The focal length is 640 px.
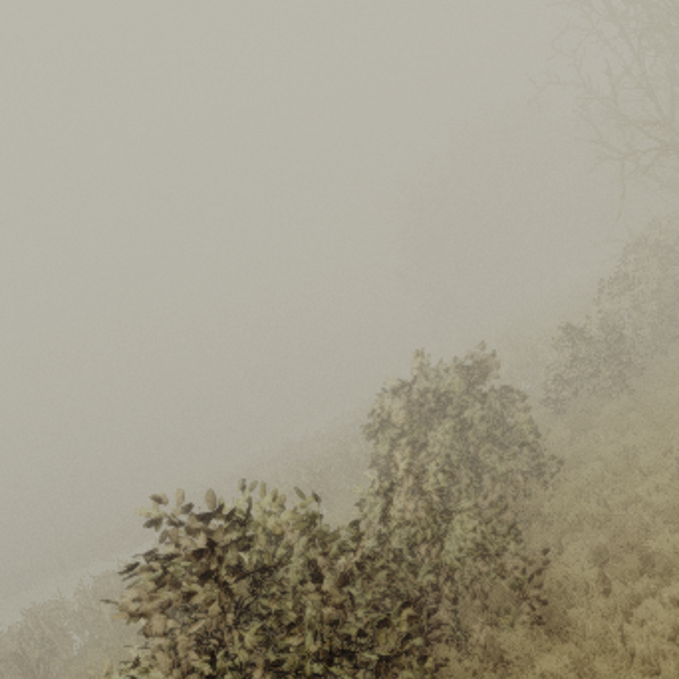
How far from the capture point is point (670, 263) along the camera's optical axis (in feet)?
63.6

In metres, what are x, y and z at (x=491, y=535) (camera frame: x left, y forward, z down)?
(-1.82, 7.39, 2.38)

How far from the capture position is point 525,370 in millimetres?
23661

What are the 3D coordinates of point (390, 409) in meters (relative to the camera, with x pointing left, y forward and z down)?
(-0.89, 11.28, 1.33)

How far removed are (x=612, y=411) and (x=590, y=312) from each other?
12589 millimetres

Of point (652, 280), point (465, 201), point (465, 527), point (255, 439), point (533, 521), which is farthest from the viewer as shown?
point (255, 439)

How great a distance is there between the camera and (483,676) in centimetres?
692

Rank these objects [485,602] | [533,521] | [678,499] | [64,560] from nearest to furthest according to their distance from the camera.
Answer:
1. [485,602]
2. [678,499]
3. [533,521]
4. [64,560]

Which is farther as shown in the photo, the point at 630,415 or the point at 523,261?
the point at 523,261

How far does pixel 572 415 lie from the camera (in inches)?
605

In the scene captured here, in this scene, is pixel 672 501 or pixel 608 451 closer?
pixel 672 501

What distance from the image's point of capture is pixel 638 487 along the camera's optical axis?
9787 millimetres

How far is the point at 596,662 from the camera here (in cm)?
569

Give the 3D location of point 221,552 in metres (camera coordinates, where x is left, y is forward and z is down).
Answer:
(0.98, 4.97, 1.77)

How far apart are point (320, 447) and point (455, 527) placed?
2475 cm

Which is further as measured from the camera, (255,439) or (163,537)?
(255,439)

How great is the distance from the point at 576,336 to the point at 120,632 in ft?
47.8
